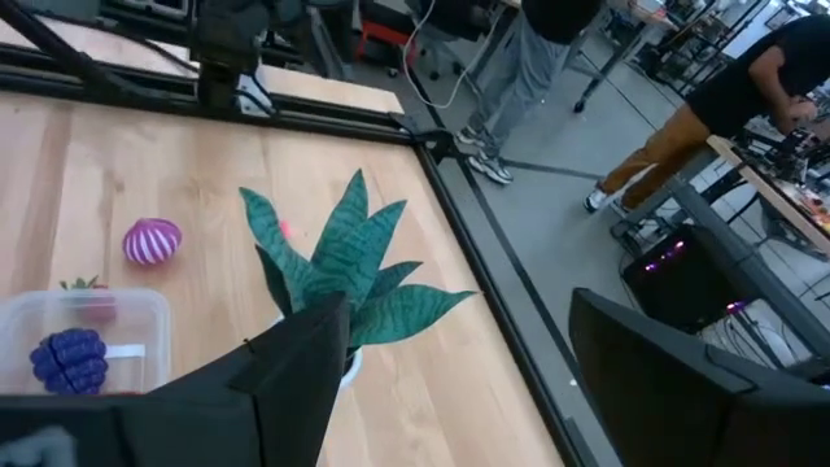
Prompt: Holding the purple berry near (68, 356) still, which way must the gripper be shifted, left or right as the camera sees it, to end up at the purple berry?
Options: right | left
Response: left

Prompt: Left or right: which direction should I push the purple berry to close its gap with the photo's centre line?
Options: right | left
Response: right

